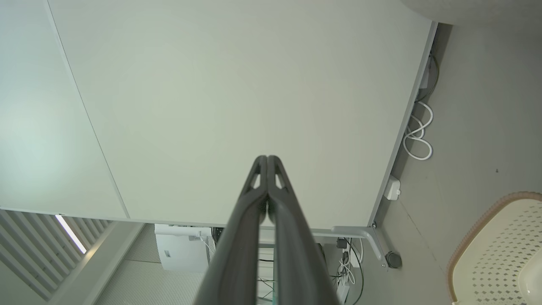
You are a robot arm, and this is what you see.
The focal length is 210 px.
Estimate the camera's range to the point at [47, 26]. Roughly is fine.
60 cm.

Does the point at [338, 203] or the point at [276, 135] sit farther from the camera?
The more distant is the point at [338, 203].

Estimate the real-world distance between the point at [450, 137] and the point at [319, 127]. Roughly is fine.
Looks like 39 cm.

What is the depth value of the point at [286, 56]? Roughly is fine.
Estimated at 63 cm.

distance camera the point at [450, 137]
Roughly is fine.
60 cm from the camera.

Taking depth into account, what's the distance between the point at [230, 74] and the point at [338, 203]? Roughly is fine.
It's about 70 cm.

